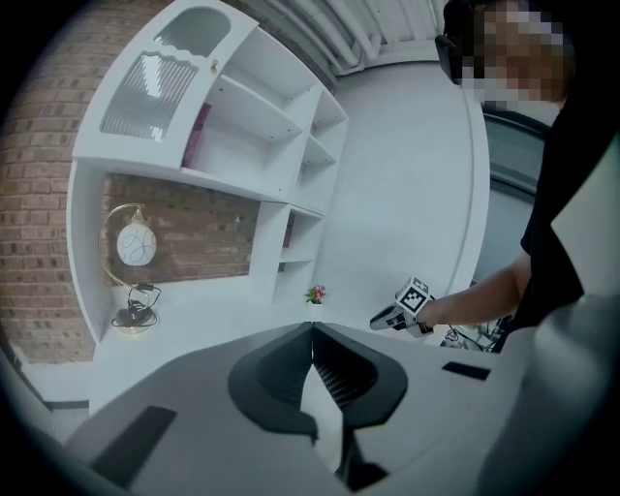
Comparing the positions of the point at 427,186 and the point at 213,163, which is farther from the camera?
the point at 427,186

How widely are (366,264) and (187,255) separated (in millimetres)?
998

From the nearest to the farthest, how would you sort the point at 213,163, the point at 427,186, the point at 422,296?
1. the point at 422,296
2. the point at 213,163
3. the point at 427,186

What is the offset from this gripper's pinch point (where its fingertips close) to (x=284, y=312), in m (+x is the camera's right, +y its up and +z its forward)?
(-0.141, -0.272, 0.585)

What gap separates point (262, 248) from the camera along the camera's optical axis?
724 mm

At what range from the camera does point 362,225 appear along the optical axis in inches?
35.00

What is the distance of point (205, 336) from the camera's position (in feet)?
1.338

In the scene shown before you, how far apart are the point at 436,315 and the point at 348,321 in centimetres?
51.1

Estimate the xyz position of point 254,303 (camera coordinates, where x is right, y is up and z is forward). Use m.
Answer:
(-0.290, -0.287, 0.698)

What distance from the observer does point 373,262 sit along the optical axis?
2.772 ft

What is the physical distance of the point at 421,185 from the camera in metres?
0.672

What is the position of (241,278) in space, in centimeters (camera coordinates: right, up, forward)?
(-39.2, -17.4, 77.8)

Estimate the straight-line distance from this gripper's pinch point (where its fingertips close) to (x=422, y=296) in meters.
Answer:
0.353

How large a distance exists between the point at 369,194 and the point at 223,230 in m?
0.891

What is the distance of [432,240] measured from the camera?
25.57 inches

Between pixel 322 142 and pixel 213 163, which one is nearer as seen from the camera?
pixel 213 163

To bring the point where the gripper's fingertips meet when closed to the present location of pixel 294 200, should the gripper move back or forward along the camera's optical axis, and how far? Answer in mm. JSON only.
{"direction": "forward", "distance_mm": 516}

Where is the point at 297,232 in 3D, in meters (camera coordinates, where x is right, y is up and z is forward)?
(-0.084, 0.099, 0.948)

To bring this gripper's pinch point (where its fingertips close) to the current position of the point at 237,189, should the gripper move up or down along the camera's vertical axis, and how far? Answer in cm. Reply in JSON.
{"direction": "up", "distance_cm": 27.0}

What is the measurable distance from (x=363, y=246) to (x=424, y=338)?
657mm

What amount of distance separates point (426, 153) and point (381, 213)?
18.57 inches

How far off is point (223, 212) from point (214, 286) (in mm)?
386

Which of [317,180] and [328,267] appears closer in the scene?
[317,180]

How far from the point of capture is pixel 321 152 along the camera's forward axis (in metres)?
0.707

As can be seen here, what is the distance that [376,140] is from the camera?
817 millimetres

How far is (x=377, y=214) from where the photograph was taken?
0.834 metres

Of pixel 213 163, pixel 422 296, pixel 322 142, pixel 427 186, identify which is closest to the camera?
pixel 422 296
